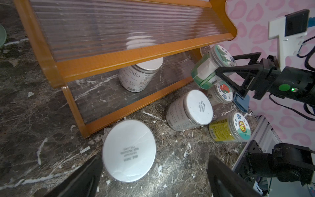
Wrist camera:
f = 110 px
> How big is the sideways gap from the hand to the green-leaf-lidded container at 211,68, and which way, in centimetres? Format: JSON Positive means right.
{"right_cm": 14.7}
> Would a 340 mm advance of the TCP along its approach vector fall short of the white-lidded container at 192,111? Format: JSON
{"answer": false}
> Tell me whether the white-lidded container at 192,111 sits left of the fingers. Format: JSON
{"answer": false}
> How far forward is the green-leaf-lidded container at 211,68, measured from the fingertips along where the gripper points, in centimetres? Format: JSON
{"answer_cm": 22.2}
